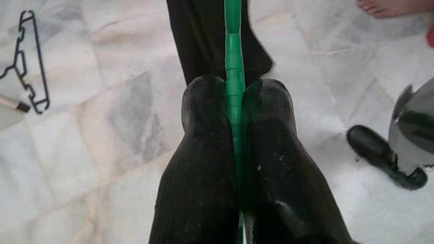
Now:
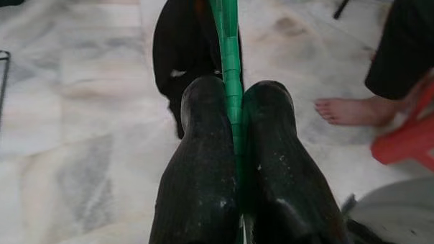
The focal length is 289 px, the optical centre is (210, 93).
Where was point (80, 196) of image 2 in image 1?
[133, 132]
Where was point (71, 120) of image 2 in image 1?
[107, 65]
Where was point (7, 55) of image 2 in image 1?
[31, 14]
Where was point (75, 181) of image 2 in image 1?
[125, 120]
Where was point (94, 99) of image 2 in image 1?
[123, 41]
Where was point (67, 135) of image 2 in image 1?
[108, 80]
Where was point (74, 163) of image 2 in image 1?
[120, 104]
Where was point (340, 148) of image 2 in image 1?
[390, 43]
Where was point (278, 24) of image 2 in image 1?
out of view
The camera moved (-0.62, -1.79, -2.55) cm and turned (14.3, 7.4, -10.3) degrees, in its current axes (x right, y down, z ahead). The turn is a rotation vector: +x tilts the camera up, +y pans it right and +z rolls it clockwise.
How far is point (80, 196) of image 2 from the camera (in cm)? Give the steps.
In image 1: (133, 132)
Lens distortion: small
Without the rotation = (133, 132) rotated by (-14.3, -7.4, 10.3) degrees = (71, 193)
Parallax in x = 71 - 80 = -9 px, too small to triangulate
Depth by eye ≈ 73.7 cm
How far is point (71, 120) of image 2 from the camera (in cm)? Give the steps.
In image 1: (107, 65)
Lens distortion: small
Without the rotation = (107, 65) rotated by (-14.3, -7.4, 10.3) degrees = (63, 115)
Parallax in x = 63 - 71 = -8 px, too small to triangulate
Depth by eye ≈ 83.2 cm
